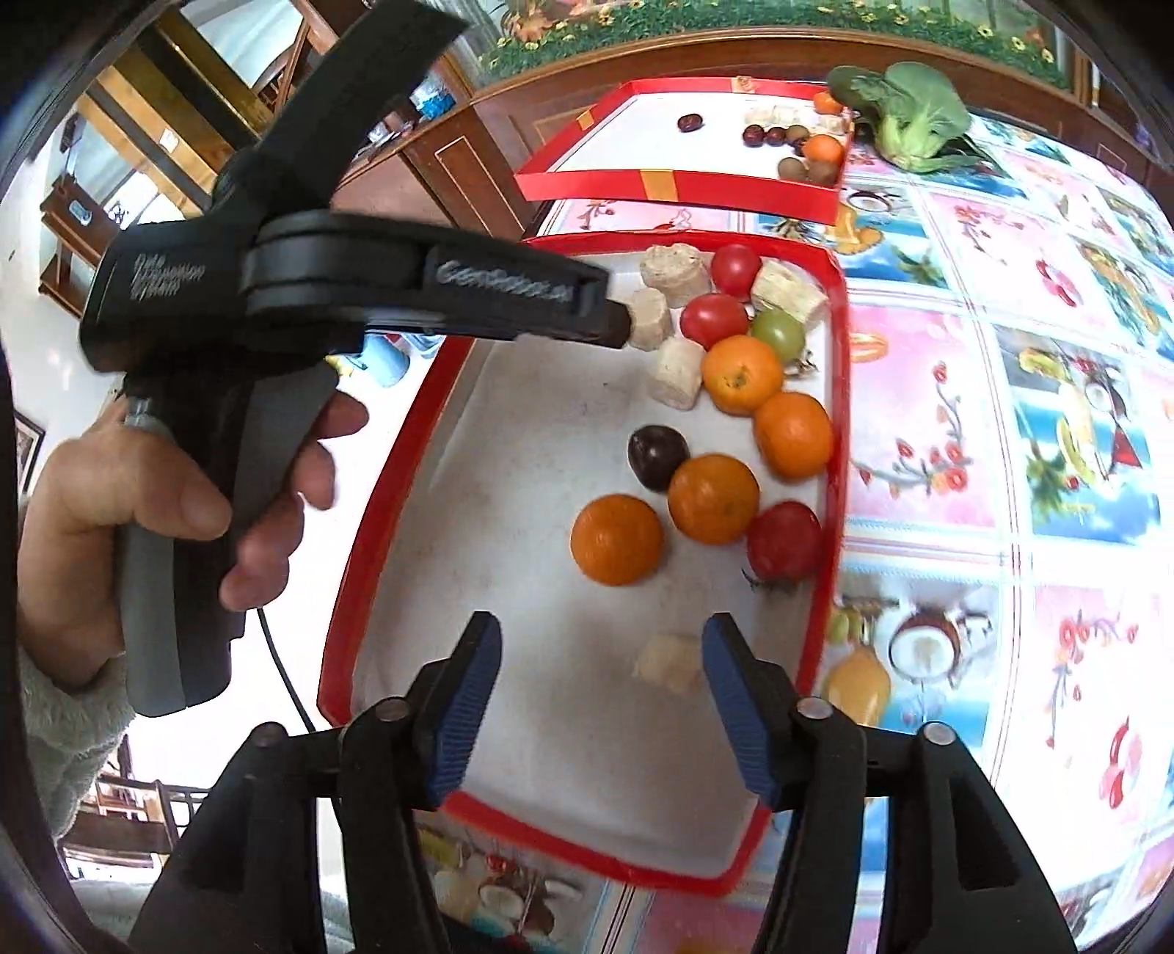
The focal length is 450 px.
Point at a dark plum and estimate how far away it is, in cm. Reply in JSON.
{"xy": [657, 457], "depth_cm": 17.9}
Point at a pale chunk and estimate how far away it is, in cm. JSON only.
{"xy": [672, 660], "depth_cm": 14.8}
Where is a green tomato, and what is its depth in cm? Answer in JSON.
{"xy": [777, 332], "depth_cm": 18.6}
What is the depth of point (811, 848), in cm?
4.3
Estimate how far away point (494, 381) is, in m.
0.251
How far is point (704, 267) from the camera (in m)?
0.213
